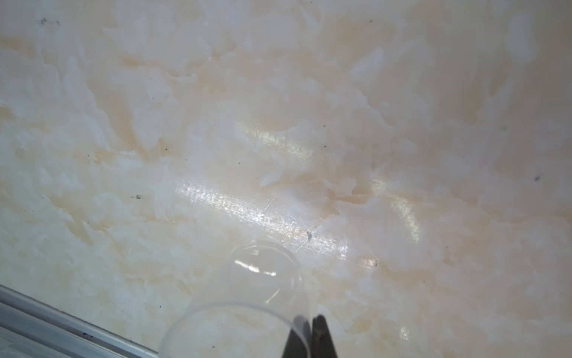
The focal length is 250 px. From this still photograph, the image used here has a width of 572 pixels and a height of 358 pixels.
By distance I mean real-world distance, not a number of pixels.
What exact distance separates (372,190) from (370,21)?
0.101 meters

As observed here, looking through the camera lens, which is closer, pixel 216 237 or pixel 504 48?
pixel 504 48

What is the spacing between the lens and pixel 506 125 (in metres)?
0.148

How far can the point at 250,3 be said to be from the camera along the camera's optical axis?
0.542ft

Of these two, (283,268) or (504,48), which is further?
(283,268)

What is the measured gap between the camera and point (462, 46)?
145 mm

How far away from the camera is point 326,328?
8.3 centimetres

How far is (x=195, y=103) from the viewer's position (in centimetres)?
18.7

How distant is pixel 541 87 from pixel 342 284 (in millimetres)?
178

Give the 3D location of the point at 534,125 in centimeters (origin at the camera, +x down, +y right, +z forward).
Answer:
(-3.1, 15.5, 14.4)

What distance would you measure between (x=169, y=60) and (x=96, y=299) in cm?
21.6

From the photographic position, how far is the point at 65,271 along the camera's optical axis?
0.811 ft

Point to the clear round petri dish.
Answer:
[245,313]

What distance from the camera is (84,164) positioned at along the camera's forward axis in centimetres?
21.7

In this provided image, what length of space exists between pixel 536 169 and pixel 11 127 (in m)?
0.391

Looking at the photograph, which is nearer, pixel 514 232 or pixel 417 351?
pixel 514 232

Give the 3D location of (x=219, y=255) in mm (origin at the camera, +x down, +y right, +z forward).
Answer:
(60, -54, 211)

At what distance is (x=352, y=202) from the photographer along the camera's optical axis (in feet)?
0.585
